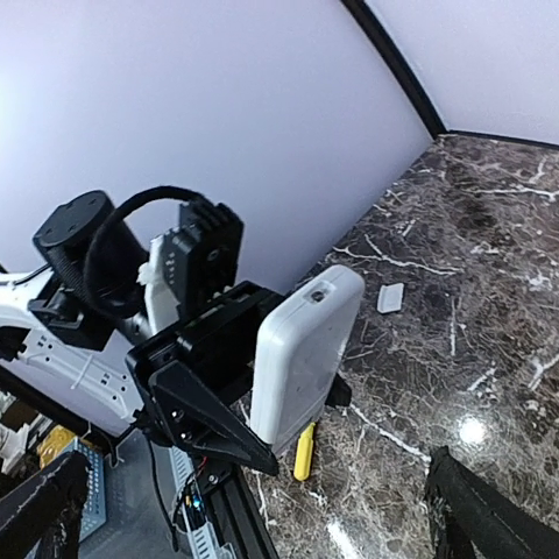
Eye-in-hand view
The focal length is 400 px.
How far does the arm still need to advance before the fingertips are even with the yellow handle at (304,454)?
[A] 0.491 m
[B] 0.148 m
[C] 0.270 m
C
Should you shift left or right to be lined up with the yellow handle at (304,454)?
[A] right
[B] left
A
